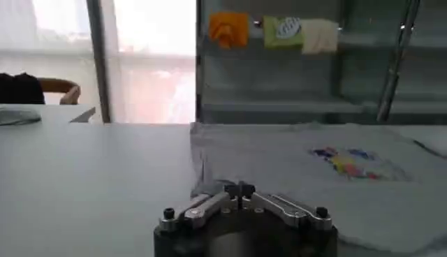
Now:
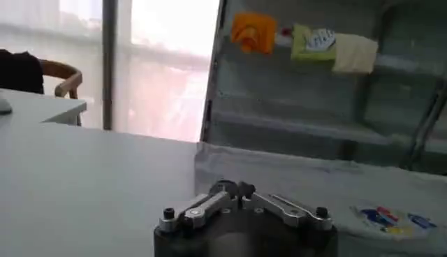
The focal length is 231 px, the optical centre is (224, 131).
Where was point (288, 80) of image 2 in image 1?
[268, 67]
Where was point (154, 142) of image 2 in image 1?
[158, 126]
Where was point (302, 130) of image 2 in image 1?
[283, 109]
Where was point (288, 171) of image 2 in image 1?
[263, 134]
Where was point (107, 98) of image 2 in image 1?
[104, 106]
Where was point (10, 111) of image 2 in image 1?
[39, 118]
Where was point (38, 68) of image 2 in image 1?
[38, 86]
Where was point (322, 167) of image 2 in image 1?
[291, 129]
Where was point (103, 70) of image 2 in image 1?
[97, 81]
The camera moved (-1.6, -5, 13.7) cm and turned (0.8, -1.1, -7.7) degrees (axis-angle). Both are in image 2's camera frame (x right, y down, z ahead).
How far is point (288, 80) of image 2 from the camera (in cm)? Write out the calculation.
Match in image 1: (268, 67)
Lens distortion: small
Corrected for the turn = (268, 67) rotated by (-0.8, 1.1, 7.7) degrees = (280, 77)
Shift in x = 280 - 288 = -8 px, too small to triangulate
Estimated depth ≈ 137.8 cm
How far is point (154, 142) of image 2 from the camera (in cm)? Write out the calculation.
Match in image 1: (158, 126)
Lens distortion: small
Corrected for the turn = (158, 126) rotated by (-0.8, 1.1, 7.7) degrees = (164, 121)
Shift in y = 121 - 142 = -21 px
Pixels from centre = 121 - 131 = -10 px
Depth = (focal length * move down - pixels from centre * move ahead) / shift = (231 * (-5) - (-10) * 13.7) / (-21) = (-1155 - (-137)) / (-21) = -1018 / (-21) = 48.5 cm
